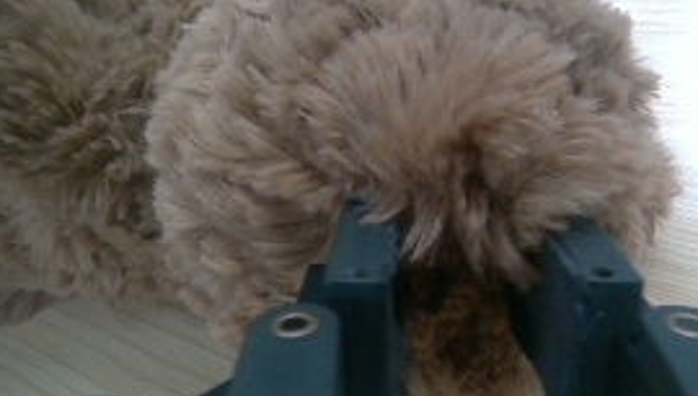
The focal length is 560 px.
Estimate the true distance between the spot at pixel <546, 63> and the spot at pixel <484, 50>. Answer: Around 10 mm.
need distance the spot at pixel <611, 208> to the spot at pixel <257, 29> Answer: Around 68 mm.
how far is the spot at pixel <378, 260> from the spot at pixel <575, 174> in real life Answer: Around 34 mm.
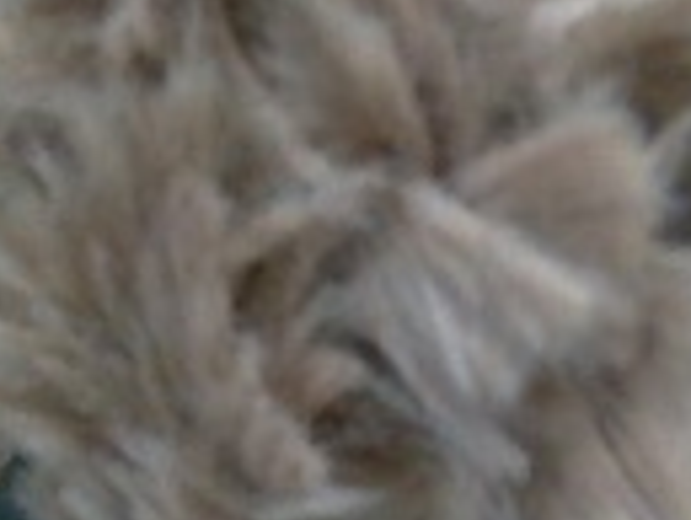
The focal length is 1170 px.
Estimate the true distance between the spot at pixel <324, 474> and the toy at <538, 254>. Answer: Around 17 mm.
need distance the spot at pixel <265, 490> to the spot at pixel <254, 109> Answer: Around 21 mm.
how far is the spot at pixel <334, 292> from the spot at pixel <313, 238> in real life Answer: Around 3 mm.
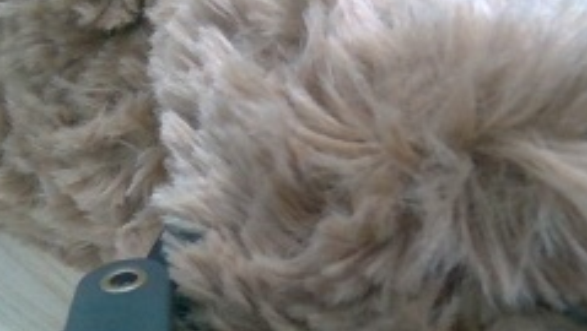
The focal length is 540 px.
Estimate the true distance between the bear at <445, 158> and the spot at pixel <553, 261>. Answer: Around 18 mm.
need distance the spot at pixel <502, 20> to the spot at pixel <143, 153> Answer: Around 77 mm.
how far is the spot at pixel <411, 47> from the spot at pixel <492, 69> in real life Answer: Around 10 mm.
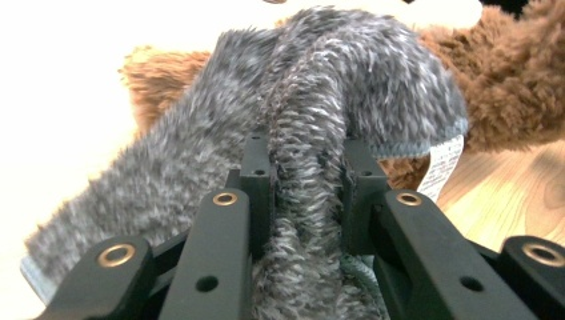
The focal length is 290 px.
Estimate the true distance between the bear at <513, 86> and the spot at pixel <85, 24>. Answer: Around 389 mm.
need distance the spot at pixel <529, 128> to the spot at pixel <468, 304> Answer: Around 234 mm.
how far is the spot at pixel <453, 103> from the spot at pixel <63, 75> in real life Answer: Around 290 mm.
